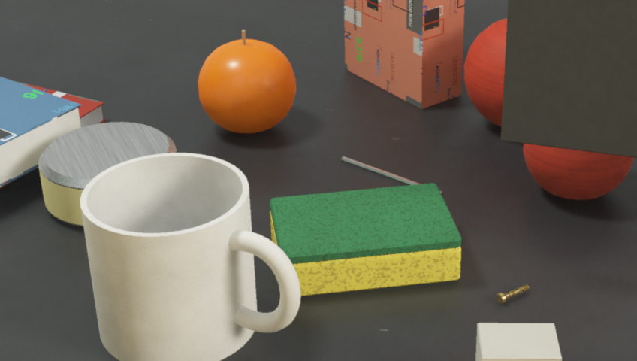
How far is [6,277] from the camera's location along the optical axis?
666mm

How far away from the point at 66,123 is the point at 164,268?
0.24 m

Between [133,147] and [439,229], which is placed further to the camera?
[133,147]

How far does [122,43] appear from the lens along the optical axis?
969 millimetres

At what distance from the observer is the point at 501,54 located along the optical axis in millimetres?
768

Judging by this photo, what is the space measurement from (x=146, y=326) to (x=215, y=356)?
0.04 metres

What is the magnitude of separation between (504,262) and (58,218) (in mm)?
271

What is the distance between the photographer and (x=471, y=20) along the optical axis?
0.99 m

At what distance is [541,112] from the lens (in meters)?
0.60

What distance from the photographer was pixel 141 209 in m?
0.63

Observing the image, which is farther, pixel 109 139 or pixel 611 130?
pixel 109 139

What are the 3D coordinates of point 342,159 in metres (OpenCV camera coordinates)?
(0.016, -0.014, 0.776)

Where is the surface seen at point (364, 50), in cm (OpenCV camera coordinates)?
(3.5, -9.8, 87.8)

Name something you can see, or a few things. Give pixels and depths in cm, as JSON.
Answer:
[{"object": "mug", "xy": [179, 271], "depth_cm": 55.9}]

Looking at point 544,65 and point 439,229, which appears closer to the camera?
point 544,65

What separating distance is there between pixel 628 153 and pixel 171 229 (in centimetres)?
24.7

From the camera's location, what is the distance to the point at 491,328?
1.786 ft

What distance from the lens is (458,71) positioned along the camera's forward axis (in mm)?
848
